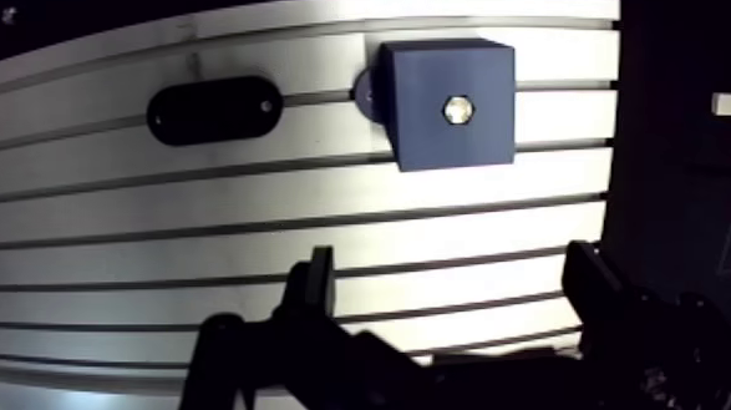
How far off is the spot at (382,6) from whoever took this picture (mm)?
Roughly 315 mm
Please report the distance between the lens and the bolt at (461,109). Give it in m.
Roughly 0.278 m
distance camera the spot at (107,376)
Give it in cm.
Roughly 44.6 cm
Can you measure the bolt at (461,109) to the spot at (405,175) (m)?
Roughly 0.101 m
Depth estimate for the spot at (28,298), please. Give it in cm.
Roughly 40.1 cm
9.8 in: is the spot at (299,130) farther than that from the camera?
Yes
